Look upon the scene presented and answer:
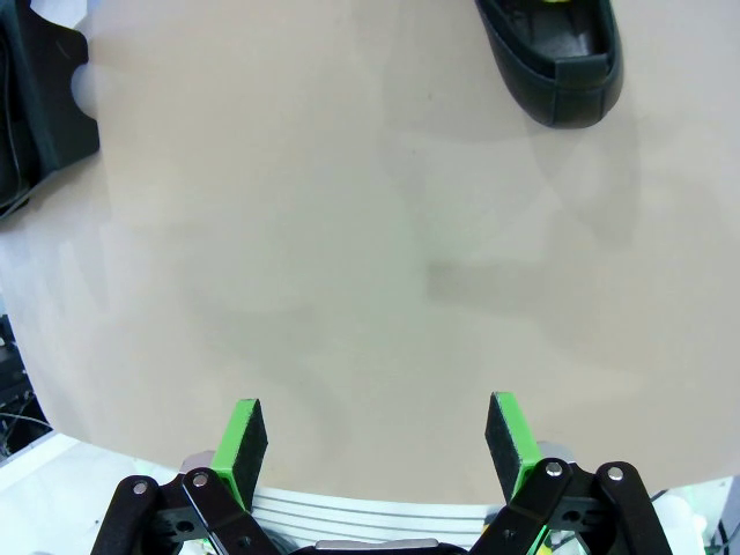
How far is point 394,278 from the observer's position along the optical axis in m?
0.307

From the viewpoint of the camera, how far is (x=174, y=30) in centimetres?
31.8

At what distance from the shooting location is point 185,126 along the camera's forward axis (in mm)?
338

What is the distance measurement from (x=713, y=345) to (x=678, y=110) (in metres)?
0.168

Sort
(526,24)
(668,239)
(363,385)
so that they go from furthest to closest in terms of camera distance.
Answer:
(363,385), (668,239), (526,24)

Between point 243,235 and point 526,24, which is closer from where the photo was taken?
point 526,24

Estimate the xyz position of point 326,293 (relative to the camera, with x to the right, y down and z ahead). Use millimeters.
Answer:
(-34, 6, 330)

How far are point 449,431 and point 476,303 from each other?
0.112m

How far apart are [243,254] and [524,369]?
0.805ft

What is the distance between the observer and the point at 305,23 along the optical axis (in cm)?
27.7

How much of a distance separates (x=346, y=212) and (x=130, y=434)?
0.460 m

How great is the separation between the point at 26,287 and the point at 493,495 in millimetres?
731

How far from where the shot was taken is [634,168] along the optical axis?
22.9cm

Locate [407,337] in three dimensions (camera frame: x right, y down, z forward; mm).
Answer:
(28, 39, 316)

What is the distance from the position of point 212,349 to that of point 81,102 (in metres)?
0.337

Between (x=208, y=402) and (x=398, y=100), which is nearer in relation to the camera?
(x=398, y=100)

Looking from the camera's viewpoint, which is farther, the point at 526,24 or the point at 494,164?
the point at 494,164

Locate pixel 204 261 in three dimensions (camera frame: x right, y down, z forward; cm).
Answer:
(-15.3, -2.2, 36.7)

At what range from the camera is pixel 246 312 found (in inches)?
14.31

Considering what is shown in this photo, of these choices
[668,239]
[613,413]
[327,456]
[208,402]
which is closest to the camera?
[668,239]

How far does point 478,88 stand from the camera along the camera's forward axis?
25.1 cm

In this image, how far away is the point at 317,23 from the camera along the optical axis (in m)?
0.274

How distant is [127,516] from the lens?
0.074 meters
